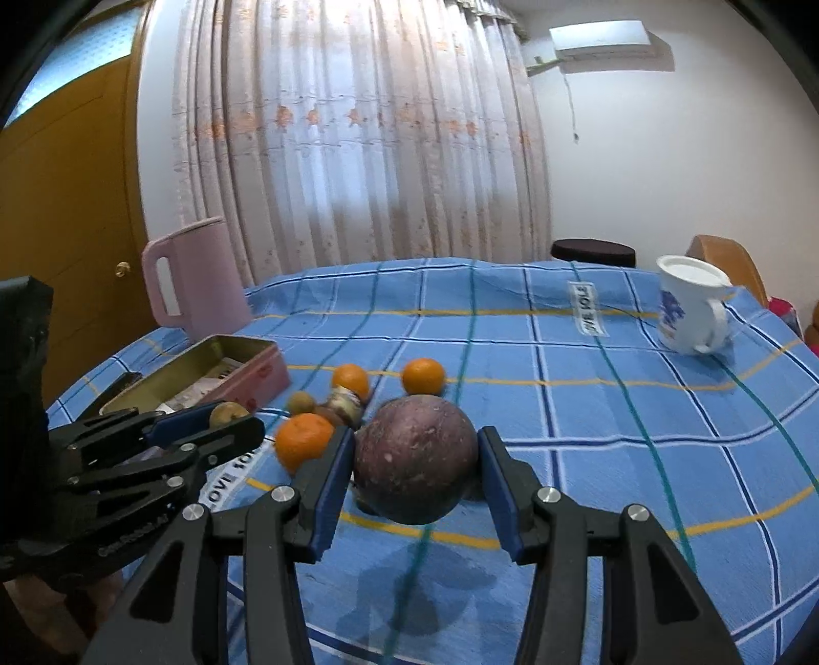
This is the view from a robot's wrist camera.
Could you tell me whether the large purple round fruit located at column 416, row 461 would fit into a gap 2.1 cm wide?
No.
